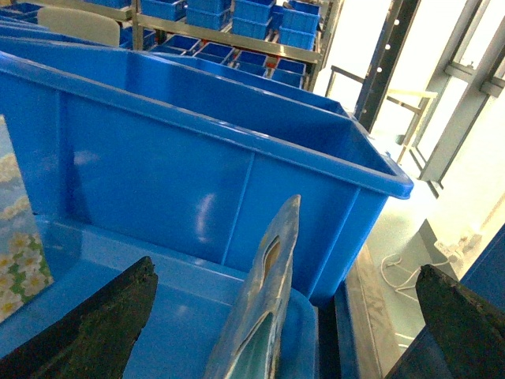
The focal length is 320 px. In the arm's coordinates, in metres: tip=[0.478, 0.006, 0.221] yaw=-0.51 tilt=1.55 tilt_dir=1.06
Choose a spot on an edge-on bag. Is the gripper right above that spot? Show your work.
Edge-on bag: pixel (264, 309)
Where the gripper would land: (258, 356)
Gap right in the image ≈ 0.000 m
Gap up in the image ≈ 0.013 m
Image right, in the arm's axes = (cos(yaw), sin(yaw)) = (cos(-0.51), sin(-0.51)) = (0.873, -0.488)
Image up, in the arm's axes = (-sin(yaw), cos(yaw)) = (0.488, 0.873)
Move = gap right × image right + gap up × image up = 0.000 × (0.873, -0.488) + 0.013 × (0.488, 0.873) = (0.006, 0.011) m
Target = tip + move = (0.478, 0.006) + (0.006, 0.011) = (0.484, 0.017) m
Distance to move = √(0.006² + 0.011²) = 0.013 m
Lined up (within 0.02 m)? 0.013 < 0.02, so yes
